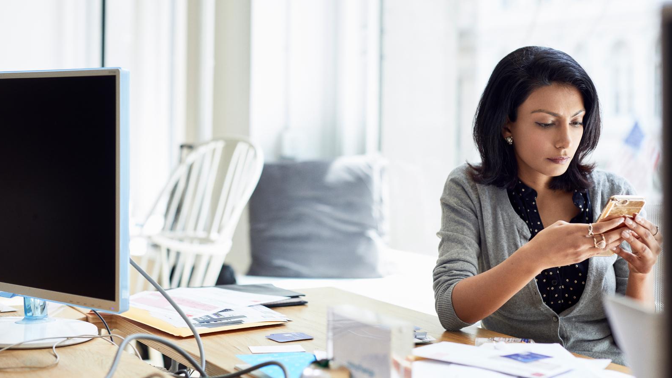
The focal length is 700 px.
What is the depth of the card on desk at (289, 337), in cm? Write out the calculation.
Opposite edges: (266, 338), (312, 336)
Physical span ≈ 7.1 cm
Apparent span = √((312 − 266)² + (338 − 336)²) = 46 px
Depth = focal length × physical span ÷ apparent span = 700 × 7.1 ÷ 46 = 108.0 cm
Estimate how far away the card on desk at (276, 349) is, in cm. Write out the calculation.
Opposite edges: (249, 350), (303, 348)
Physical span ≈ 7.9 cm
Apparent span = √((303 − 249)² + (350 − 348)²) = 54 px
Depth = focal length × physical span ÷ apparent span = 700 × 7.9 ÷ 54 = 102.4 cm
